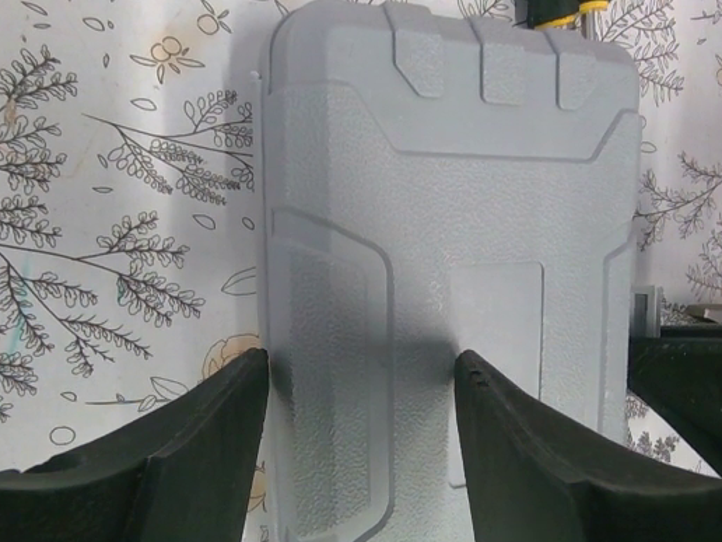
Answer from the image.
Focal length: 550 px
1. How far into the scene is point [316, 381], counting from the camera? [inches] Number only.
5.3
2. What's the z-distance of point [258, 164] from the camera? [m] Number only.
0.152
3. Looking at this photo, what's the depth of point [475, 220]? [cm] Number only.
14.6
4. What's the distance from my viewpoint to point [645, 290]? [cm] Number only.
19.4
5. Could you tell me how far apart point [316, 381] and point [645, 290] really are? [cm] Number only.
13.1
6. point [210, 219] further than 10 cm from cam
Yep
